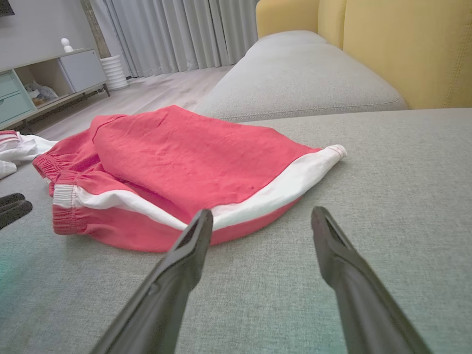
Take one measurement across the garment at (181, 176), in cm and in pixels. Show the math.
Actual size ~ 27.1 cm
Edge pixels: (52, 194), (345, 154)
Apparent size = sqrt((345 - 52)**2 + (194 - 154)**2) = 296 px
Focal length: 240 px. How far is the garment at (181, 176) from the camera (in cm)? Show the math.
Distance from the camera = focal length * actual size / apparent size = 240 * 27.1 / 296 = 22.0 cm
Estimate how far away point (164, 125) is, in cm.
26.5
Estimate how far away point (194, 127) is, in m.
0.257
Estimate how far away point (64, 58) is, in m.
2.158
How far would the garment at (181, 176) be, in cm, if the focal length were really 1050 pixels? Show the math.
Distance from the camera = focal length * actual size / apparent size = 1050 * 27.1 / 296 = 96.1 cm
